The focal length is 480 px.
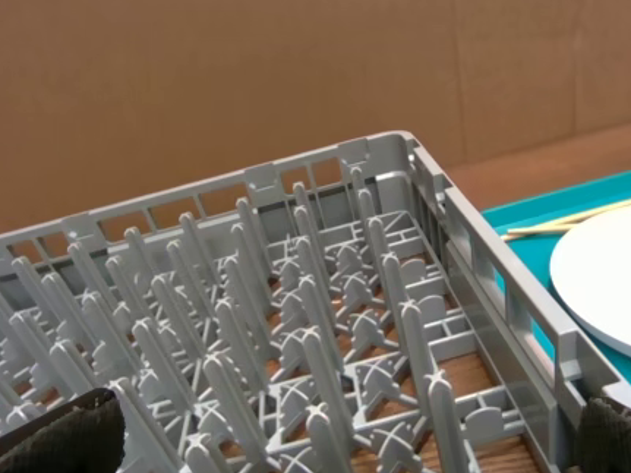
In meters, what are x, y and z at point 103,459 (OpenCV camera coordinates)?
(-0.040, 0.042, 0.091)

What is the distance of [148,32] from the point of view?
53.7 cm

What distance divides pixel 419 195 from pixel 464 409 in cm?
20.0

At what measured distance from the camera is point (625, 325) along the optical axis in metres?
0.291

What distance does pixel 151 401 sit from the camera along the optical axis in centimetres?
34.0

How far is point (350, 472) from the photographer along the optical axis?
0.683 ft

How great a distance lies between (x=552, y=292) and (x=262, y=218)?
279 mm

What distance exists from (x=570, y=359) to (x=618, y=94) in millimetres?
520

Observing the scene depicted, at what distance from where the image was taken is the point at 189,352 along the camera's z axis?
0.370 meters

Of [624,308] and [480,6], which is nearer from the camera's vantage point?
[624,308]

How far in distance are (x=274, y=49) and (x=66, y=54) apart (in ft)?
0.759

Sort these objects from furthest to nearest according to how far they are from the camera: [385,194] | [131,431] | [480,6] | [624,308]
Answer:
[480,6]
[385,194]
[624,308]
[131,431]

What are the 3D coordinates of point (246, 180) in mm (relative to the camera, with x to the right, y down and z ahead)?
(-67, -54, 477)

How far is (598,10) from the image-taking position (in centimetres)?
52.2

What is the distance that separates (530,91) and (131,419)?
1.778ft

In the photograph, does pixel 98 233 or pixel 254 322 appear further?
pixel 98 233

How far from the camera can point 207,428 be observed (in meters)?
0.299

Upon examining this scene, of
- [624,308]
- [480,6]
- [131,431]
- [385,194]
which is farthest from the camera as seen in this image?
[480,6]

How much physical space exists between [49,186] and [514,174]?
577mm

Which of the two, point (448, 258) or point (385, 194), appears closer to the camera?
point (448, 258)

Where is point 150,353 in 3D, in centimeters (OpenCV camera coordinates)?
(-10.4, 7.4, 30.6)

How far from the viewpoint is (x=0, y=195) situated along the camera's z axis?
0.641m

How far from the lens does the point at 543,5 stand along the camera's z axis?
518 mm
